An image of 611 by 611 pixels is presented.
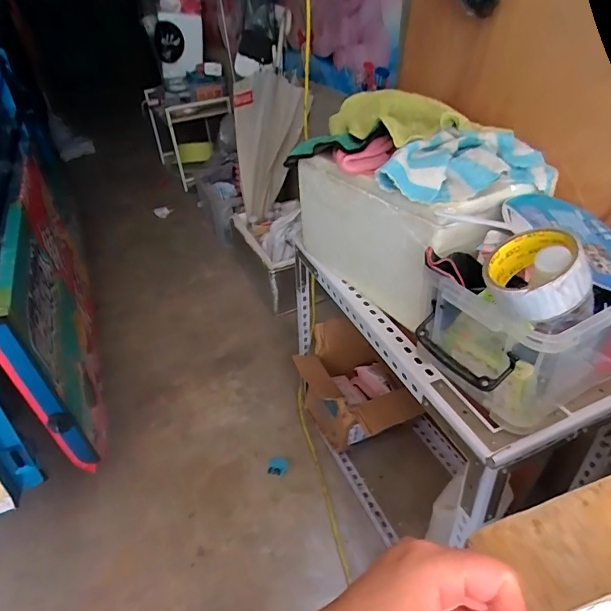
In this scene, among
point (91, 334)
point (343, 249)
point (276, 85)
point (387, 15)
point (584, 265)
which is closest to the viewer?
point (584, 265)

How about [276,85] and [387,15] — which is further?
[276,85]

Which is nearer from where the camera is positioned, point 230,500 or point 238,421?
point 230,500

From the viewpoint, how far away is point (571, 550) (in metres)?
0.27

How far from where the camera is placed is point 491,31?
755mm

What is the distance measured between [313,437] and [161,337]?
2.366 ft

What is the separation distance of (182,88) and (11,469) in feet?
7.21

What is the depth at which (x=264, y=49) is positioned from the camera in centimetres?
184.0

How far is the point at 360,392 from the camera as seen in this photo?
1156mm

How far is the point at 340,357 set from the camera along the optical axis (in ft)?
3.81

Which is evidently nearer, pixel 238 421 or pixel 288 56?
pixel 238 421

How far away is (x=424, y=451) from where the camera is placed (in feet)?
3.71

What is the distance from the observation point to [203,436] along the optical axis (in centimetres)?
116.7

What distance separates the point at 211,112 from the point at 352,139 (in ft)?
6.64

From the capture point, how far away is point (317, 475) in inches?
42.26

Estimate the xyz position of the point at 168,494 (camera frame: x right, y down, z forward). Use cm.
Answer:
(-33.1, 45.6, 105.6)

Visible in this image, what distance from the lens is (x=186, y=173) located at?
2557mm

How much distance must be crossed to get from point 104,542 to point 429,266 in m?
0.94

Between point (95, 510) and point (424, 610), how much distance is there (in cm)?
104.5

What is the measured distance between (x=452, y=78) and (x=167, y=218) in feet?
5.95

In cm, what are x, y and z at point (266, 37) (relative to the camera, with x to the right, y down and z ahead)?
(-15.8, -108.1, 176.4)

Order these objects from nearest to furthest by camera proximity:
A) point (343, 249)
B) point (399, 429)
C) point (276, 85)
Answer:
point (343, 249), point (399, 429), point (276, 85)

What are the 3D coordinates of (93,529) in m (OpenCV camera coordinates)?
(-0.482, 0.509, 0.994)
